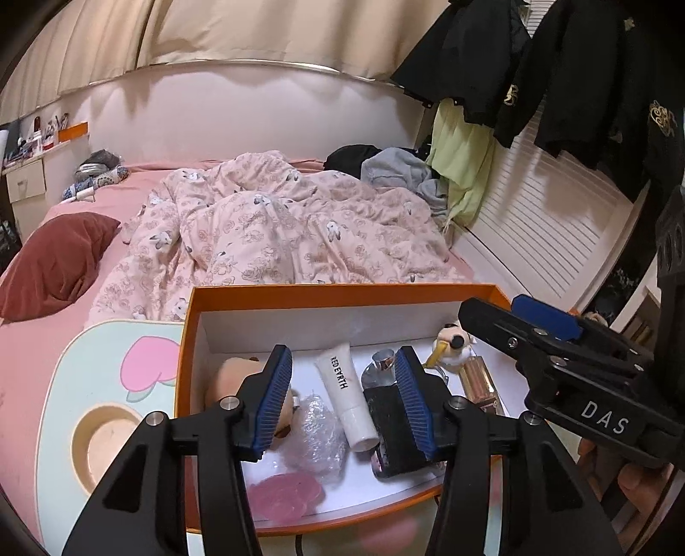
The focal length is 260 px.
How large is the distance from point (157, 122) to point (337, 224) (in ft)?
3.713

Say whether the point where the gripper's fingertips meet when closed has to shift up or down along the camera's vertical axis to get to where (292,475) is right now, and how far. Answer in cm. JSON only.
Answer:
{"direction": "down", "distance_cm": 7.6}

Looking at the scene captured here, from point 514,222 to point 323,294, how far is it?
0.891 m

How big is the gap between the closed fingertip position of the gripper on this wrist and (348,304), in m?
0.054

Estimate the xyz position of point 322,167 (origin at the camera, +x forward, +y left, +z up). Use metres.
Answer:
(1.236, 0.099, 0.602)

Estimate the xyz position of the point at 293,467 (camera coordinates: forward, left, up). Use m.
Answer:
(0.128, 0.029, -0.109)

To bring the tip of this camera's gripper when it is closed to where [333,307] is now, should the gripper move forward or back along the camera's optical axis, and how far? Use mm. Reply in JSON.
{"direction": "forward", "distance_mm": 47}

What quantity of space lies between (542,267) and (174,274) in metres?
1.055

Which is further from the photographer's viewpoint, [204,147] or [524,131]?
[204,147]

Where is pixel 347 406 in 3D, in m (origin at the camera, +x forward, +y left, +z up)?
(0.148, -0.003, -0.073)

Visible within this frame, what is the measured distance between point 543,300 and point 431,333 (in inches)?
27.64

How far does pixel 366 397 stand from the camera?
151 millimetres

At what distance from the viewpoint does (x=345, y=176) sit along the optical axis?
109.6cm

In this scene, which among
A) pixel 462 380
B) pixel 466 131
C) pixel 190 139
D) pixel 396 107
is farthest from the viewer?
pixel 396 107

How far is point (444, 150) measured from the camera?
36.19 inches

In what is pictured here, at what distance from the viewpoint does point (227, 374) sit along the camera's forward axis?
13.7cm

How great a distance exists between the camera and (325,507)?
0.368ft

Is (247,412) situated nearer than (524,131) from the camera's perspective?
Yes

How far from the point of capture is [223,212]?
0.528m

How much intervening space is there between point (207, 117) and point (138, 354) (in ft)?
4.236

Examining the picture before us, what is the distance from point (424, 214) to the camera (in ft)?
3.396

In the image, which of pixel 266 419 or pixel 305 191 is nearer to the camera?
pixel 266 419

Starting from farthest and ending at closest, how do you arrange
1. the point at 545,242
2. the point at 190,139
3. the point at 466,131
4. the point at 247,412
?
the point at 190,139
the point at 466,131
the point at 545,242
the point at 247,412

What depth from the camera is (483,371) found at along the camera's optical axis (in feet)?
0.648

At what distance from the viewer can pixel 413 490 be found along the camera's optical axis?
12.7cm

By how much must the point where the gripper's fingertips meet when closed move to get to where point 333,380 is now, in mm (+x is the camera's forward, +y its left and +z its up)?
(38, 5, -29)

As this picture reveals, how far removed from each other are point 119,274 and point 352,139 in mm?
1235
